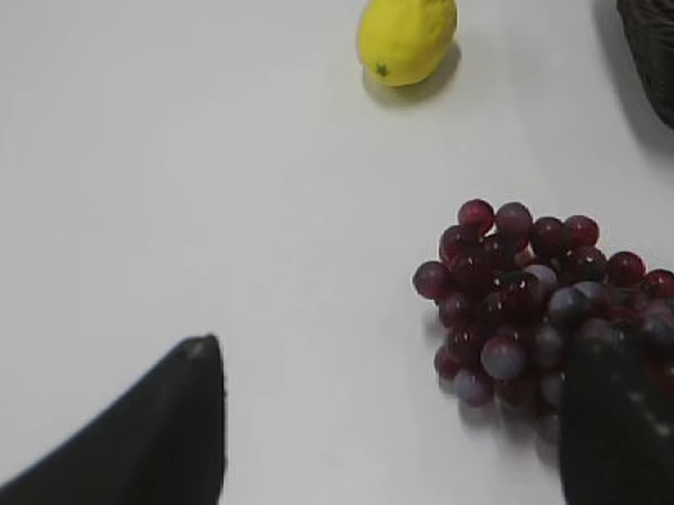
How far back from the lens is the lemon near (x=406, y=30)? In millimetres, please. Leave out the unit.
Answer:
471
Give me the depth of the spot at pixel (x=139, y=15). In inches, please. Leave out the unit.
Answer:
23.3
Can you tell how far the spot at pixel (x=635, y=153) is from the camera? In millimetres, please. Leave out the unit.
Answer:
451
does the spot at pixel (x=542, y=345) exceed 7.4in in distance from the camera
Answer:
yes
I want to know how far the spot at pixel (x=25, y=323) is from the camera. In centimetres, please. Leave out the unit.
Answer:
43.1
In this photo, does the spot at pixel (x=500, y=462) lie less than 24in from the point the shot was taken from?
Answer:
yes
